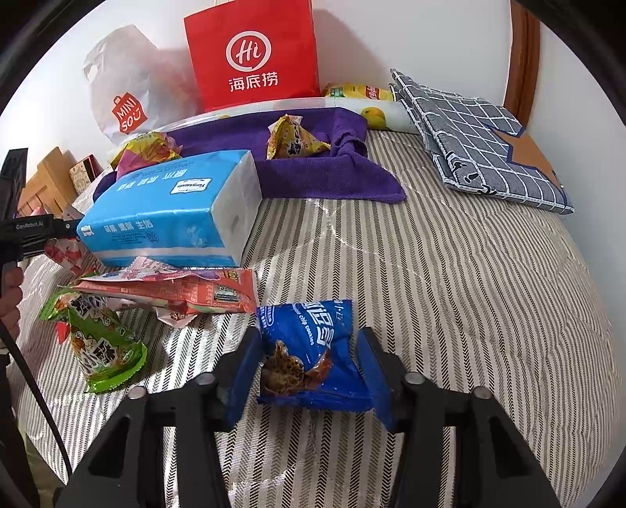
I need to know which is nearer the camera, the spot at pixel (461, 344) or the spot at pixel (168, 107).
spot at pixel (461, 344)
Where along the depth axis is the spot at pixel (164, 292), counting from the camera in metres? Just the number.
0.115
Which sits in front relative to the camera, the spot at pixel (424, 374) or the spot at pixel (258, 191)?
spot at pixel (424, 374)
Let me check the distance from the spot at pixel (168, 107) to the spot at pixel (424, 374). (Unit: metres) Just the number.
0.565
